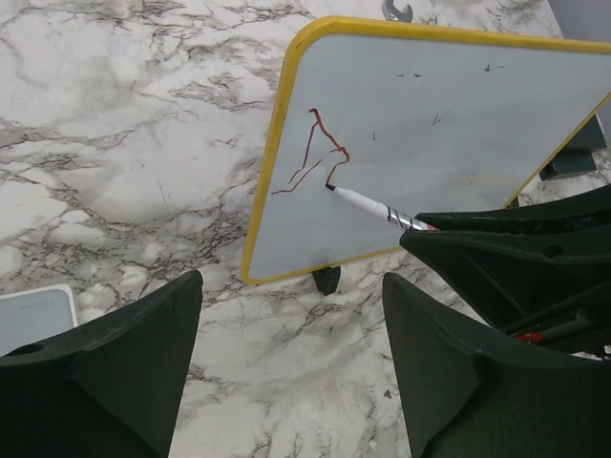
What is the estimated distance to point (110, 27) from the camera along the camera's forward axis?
12.94 inches

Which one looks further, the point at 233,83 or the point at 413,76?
the point at 233,83

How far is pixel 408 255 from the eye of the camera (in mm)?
406

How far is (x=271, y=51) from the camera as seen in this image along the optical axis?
0.40 m

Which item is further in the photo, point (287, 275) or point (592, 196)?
point (287, 275)

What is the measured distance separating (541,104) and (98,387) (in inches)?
12.51

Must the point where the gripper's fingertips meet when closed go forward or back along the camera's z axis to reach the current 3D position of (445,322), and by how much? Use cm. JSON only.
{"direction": "back", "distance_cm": 5.6}

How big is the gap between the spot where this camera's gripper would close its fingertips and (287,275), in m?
0.17

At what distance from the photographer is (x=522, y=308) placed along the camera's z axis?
0.681ft

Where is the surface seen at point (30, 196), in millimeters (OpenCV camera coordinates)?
(-207, -28, 275)

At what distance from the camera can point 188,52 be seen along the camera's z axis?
0.35 m

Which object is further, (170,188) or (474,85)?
(170,188)

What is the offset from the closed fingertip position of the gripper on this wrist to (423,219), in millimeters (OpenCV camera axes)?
(79, -28, 86)

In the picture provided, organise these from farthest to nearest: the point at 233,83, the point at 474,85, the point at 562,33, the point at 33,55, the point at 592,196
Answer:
1. the point at 562,33
2. the point at 233,83
3. the point at 33,55
4. the point at 474,85
5. the point at 592,196

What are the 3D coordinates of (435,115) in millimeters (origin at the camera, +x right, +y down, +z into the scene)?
(79, -74, 233)

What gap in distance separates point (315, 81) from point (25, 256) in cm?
24.2

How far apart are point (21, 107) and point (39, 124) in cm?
1.8

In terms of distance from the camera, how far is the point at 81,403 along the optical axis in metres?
0.07

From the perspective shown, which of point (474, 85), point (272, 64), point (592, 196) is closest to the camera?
point (592, 196)

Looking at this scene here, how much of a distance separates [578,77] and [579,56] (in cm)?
2.4

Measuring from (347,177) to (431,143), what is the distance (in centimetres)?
6.4

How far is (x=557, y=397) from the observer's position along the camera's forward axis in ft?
0.16

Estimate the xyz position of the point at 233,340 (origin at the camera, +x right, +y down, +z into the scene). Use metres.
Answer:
(-0.063, 0.089, 0.311)

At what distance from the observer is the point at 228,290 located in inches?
12.55

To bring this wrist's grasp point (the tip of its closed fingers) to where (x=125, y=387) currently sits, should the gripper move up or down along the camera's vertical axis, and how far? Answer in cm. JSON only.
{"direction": "down", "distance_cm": 1.7}

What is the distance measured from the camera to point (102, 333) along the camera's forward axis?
0.09 meters

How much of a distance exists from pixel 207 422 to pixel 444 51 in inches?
11.78
